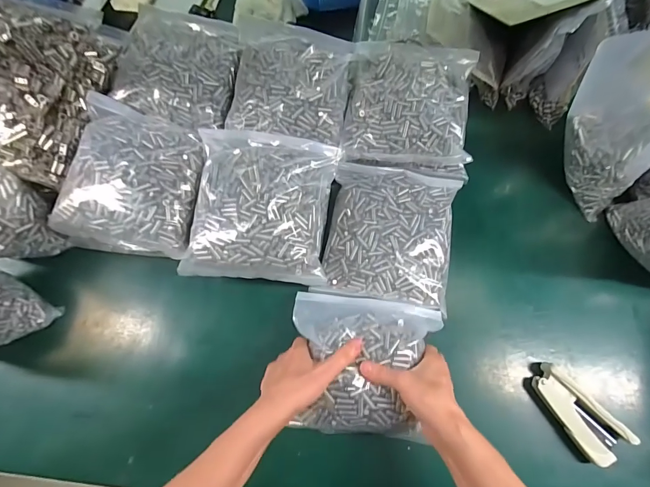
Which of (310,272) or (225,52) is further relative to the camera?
(225,52)

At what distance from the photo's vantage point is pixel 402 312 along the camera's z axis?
464 millimetres

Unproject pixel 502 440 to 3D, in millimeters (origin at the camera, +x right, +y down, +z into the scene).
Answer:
(231, 256, 453)

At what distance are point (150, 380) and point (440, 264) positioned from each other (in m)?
0.41

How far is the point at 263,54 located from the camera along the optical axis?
51.8 centimetres

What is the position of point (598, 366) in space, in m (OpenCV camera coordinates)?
(0.366, 0.165, 0.453)

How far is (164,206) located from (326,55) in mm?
300

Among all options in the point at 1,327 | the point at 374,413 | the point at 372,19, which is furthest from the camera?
the point at 372,19

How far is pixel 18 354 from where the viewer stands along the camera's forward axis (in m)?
0.54

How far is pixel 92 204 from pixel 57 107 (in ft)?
0.47

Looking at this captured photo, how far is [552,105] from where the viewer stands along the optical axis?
542 millimetres

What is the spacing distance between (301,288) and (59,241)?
1.132 ft

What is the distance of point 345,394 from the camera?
0.40 m

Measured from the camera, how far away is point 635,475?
0.39 m

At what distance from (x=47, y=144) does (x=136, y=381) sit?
1.062 feet

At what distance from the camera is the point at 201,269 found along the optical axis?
1.573 ft

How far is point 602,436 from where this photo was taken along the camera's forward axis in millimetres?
403

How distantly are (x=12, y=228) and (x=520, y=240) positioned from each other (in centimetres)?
68.6

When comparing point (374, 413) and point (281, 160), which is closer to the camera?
point (374, 413)

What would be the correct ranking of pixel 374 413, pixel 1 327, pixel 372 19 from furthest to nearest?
pixel 372 19
pixel 1 327
pixel 374 413

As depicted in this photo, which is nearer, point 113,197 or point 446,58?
point 113,197

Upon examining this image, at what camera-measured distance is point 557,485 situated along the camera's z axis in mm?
418

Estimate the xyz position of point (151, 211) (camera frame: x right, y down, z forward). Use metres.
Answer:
(-0.211, -0.040, 0.480)
